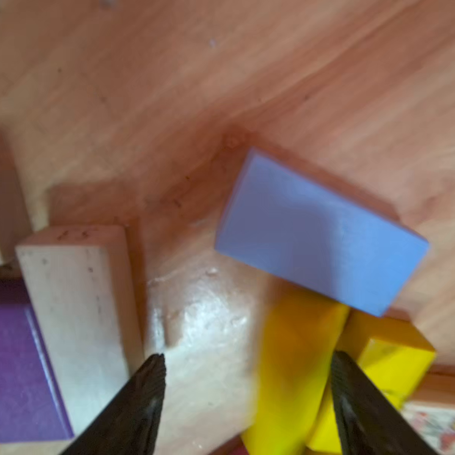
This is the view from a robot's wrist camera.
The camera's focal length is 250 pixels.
**Question:** Would the test x < width / 2 evaluate to true for the yellow block at pixel (389, 348)?
(A) no (B) yes
**Answer:** A

**Question:** If the arm must grab whichever item is horizontally nearer the left edge of the image, which does it take, the purple block at pixel (298, 231) or the plain wood block at pixel (73, 259)?
(A) the plain wood block (B) the purple block
**Answer:** A

**Question:** Suppose the purple block at pixel (298, 231) gets flicked horizontally so it leaves the picture as soon as possible. Does it go right or left?
(A) left (B) right
**Answer:** B

**Question:** Taking error as where the robot ended minus where it should be, in image x increasing rightward: if it should be at the plain wood block at pixel (73, 259) but ended at the yellow block at pixel (389, 348), is the error positive or negative?
(A) positive (B) negative
**Answer:** A

